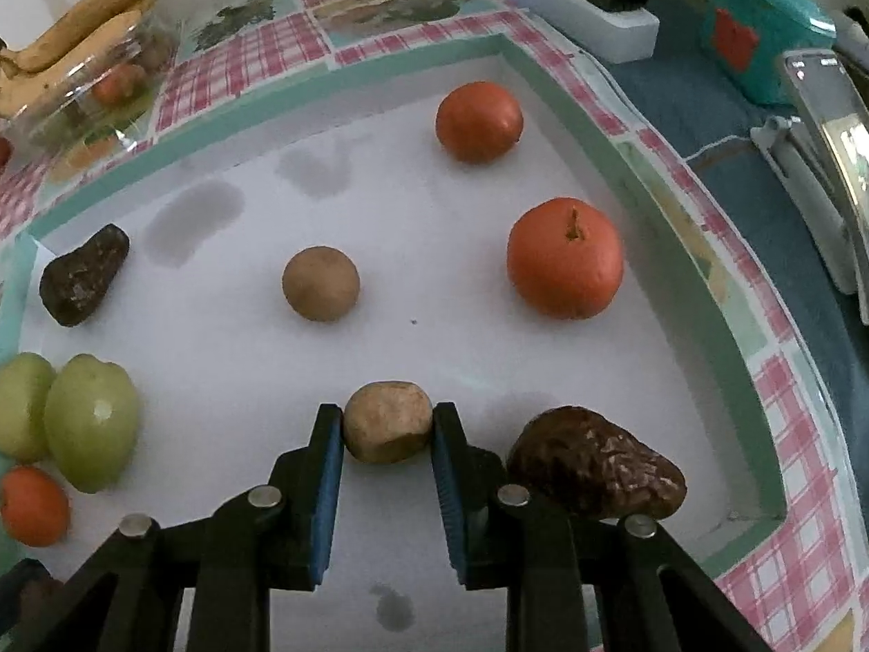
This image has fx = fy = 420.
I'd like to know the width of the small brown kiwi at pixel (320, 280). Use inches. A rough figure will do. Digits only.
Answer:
1
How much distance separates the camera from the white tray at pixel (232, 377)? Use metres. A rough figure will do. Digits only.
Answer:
0.15
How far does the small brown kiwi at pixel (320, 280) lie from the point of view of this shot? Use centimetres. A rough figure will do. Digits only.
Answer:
14
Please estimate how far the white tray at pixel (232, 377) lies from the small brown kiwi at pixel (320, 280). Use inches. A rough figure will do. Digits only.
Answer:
2
